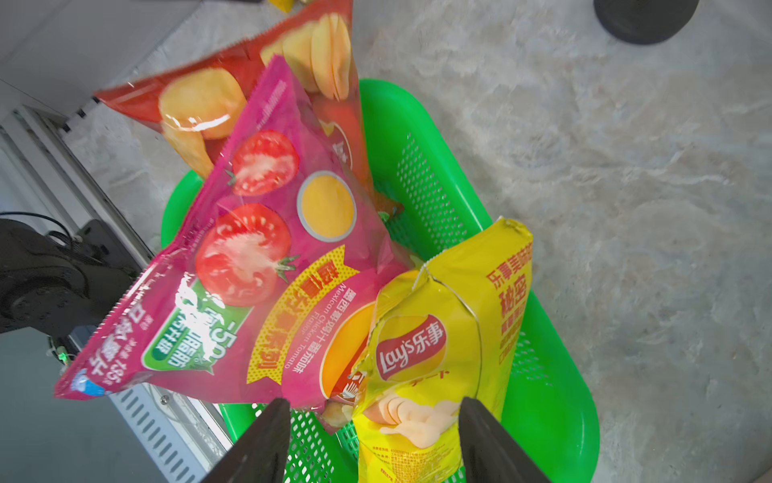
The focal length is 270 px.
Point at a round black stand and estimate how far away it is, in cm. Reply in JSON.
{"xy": [641, 22], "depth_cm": 32.8}
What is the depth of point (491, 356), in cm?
16.4
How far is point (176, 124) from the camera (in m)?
0.175
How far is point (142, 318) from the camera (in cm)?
14.8
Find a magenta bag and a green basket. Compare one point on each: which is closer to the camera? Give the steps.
Magenta bag: at (226, 326), depth ≈ 15.6 cm
Green basket: at (551, 415), depth ≈ 23.0 cm
Comparison: 15.6 < 23.0
Answer: magenta bag
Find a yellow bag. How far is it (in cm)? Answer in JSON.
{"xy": [438, 356], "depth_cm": 14.8}
